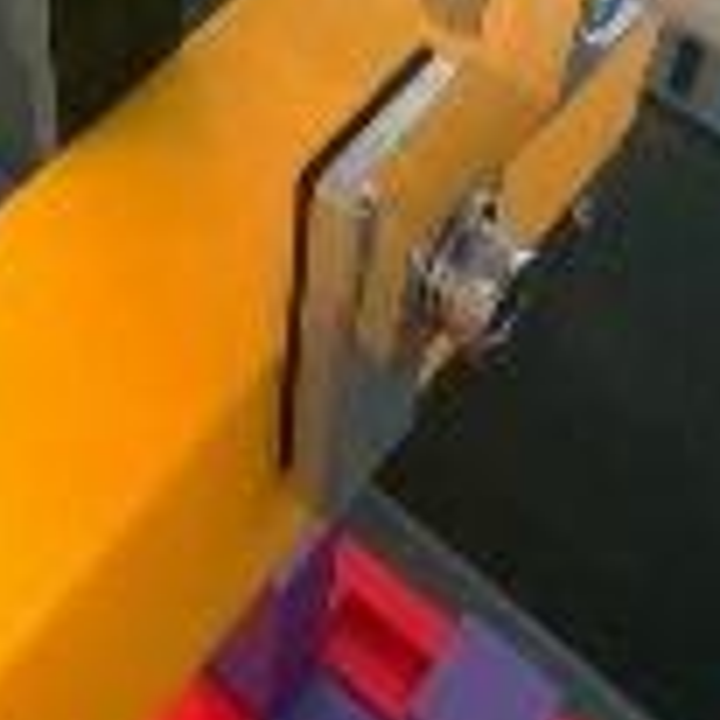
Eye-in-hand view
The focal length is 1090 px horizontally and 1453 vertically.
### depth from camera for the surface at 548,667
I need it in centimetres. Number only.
42.2

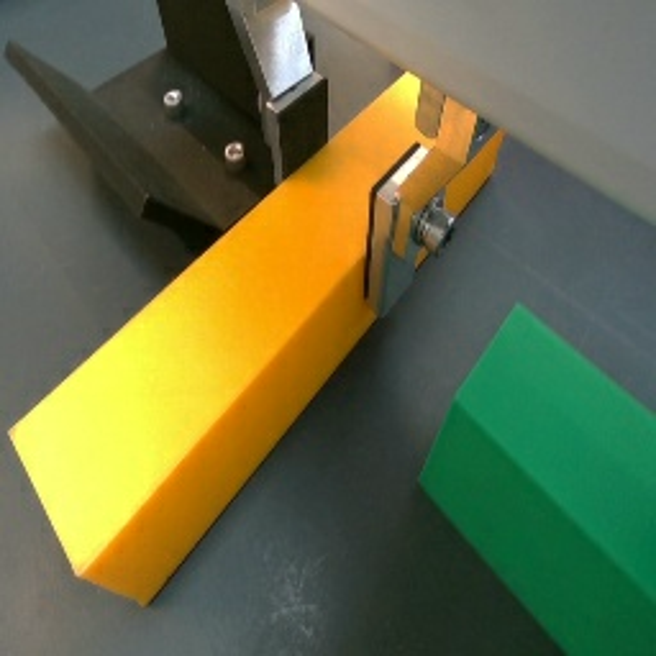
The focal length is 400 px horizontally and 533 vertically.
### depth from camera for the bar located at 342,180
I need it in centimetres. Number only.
13.7

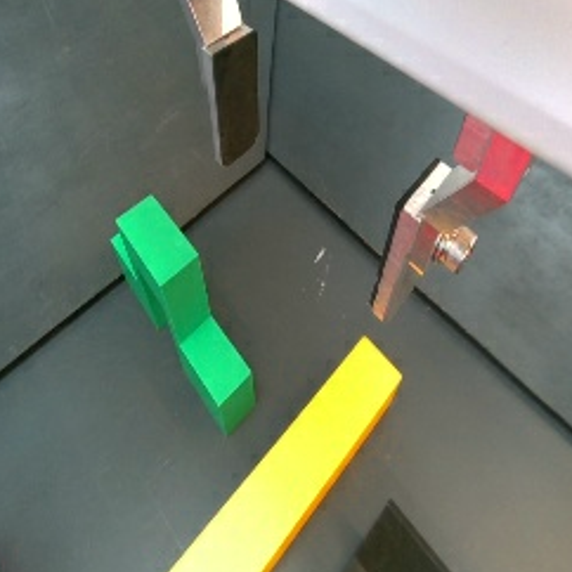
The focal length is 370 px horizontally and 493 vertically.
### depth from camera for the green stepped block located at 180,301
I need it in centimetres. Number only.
25.3

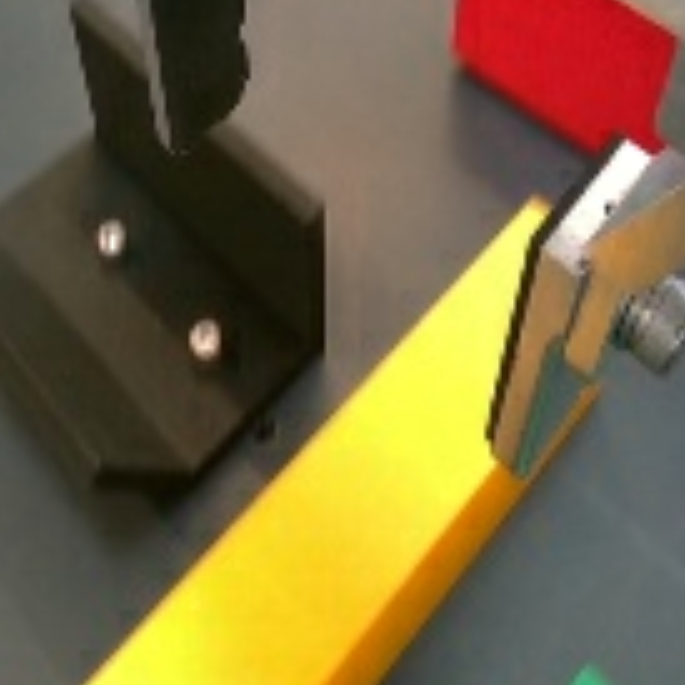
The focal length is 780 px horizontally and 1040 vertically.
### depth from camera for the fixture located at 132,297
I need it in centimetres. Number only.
26.2

